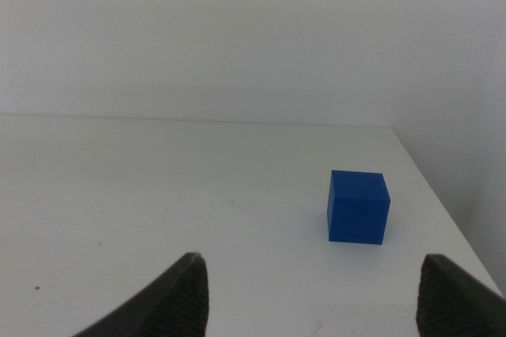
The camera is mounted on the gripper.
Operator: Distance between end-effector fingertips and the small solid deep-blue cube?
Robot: 0.26m
